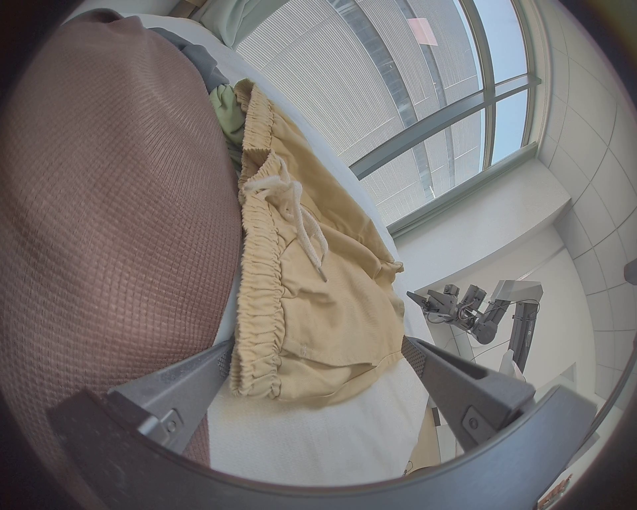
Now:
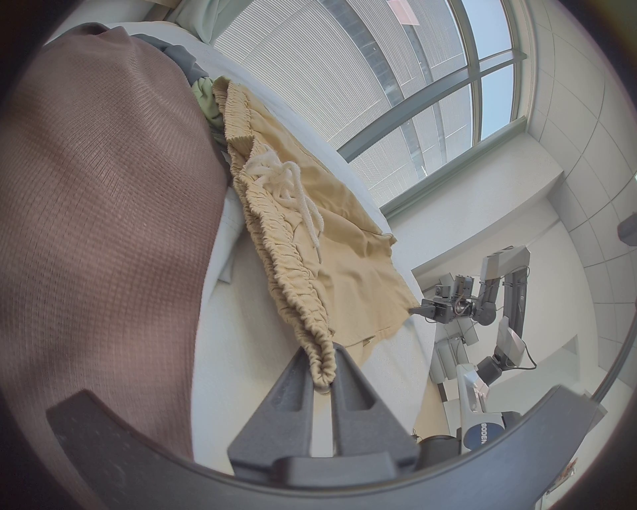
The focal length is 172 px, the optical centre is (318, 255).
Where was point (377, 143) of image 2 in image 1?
[387, 162]
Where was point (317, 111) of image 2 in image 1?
[331, 126]
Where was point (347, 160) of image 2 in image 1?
[358, 178]
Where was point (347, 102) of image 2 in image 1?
[362, 119]
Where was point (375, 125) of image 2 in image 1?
[387, 144]
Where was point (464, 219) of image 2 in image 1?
[469, 242]
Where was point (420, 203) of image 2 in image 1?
[426, 224]
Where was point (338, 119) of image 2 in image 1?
[351, 135]
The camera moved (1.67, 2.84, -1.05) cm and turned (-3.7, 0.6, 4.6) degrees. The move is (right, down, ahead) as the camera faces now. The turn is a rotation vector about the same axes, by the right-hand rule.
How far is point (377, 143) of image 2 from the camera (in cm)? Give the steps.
Same point in image 1: (387, 162)
Lens distortion: too large to triangulate
Depth by eye ~ 134.4 cm
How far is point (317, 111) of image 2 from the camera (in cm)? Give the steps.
Same point in image 1: (331, 126)
Lens distortion: too large to triangulate
Depth by eye ~ 105.0 cm
